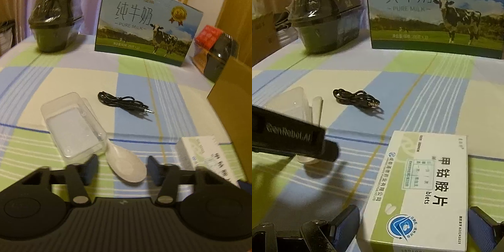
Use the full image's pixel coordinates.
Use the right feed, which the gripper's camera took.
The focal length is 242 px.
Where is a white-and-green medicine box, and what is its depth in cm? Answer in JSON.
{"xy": [421, 194], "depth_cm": 14.9}
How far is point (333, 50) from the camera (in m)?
0.49
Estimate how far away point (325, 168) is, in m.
0.23
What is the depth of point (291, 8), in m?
0.40
